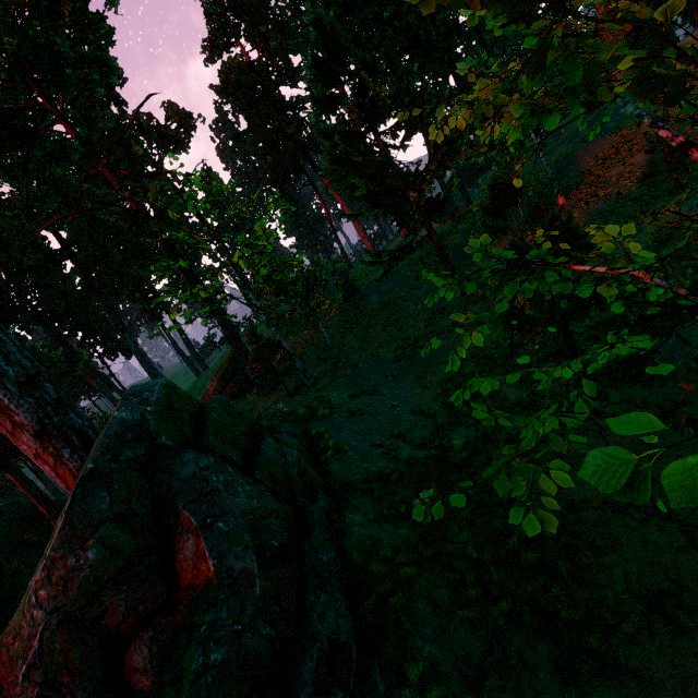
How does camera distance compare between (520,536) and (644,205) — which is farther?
(644,205)

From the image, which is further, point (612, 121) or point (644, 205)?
point (612, 121)

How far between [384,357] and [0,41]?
62.2 ft

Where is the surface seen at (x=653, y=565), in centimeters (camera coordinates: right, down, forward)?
(426, 303, 488)

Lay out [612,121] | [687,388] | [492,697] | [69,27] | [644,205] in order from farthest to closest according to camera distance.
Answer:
[612,121]
[644,205]
[69,27]
[687,388]
[492,697]

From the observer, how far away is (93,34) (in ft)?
44.3

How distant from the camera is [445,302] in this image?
23812 millimetres

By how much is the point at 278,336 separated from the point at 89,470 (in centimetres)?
1323

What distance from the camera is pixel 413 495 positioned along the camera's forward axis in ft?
26.1

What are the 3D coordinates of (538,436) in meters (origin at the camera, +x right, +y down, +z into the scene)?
(4.57, 2.12, 8.43)

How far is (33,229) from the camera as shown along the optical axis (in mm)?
35375

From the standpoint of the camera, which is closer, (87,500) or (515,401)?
(87,500)

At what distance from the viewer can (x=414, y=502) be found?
6.71 meters

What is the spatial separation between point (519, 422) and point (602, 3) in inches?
162

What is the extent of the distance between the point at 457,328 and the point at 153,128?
4078 centimetres

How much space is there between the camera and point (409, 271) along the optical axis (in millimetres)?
29234

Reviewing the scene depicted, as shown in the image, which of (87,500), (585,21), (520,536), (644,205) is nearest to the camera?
(585,21)

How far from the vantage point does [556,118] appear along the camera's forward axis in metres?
3.86

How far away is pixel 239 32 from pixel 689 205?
4496cm

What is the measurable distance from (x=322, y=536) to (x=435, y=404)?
8750mm

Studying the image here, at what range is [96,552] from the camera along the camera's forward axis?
5074 millimetres

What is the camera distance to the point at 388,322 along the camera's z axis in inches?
1060

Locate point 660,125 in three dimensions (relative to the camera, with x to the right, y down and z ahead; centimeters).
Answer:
(283, -203, 317)
